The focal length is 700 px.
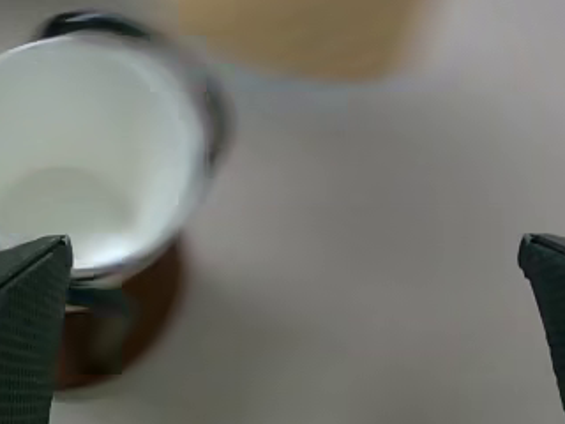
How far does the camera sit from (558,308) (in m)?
0.10

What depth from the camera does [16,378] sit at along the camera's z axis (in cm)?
7.8

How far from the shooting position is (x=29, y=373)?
0.271ft

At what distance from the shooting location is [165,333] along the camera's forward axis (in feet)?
0.97

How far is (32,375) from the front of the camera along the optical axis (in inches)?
3.32

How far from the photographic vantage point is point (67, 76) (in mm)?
227
